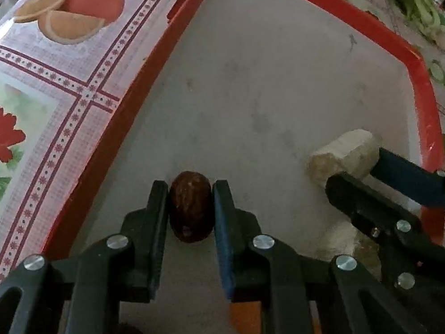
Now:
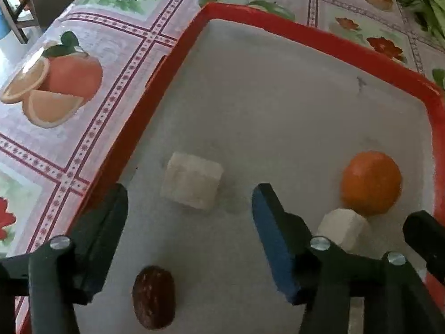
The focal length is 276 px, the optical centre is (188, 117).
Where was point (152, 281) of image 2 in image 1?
[194, 185]
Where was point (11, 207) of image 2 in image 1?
[20, 124]
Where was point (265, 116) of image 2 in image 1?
[276, 52]
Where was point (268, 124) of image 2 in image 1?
[280, 59]
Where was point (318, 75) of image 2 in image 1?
[317, 29]
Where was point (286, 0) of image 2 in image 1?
out of view
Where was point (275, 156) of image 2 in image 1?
[288, 85]
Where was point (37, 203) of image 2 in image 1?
[52, 118]
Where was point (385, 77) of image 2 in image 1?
[374, 38]
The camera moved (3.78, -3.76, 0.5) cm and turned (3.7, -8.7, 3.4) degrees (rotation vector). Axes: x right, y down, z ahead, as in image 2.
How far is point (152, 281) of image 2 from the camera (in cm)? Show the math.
Match in image 1: (194, 185)
Lens distortion: too large to triangulate
Depth ≈ 10.7 cm
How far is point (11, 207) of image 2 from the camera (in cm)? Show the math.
Match in image 1: (20, 124)
Lens distortion: too large to triangulate
Depth ≈ 13.5 cm
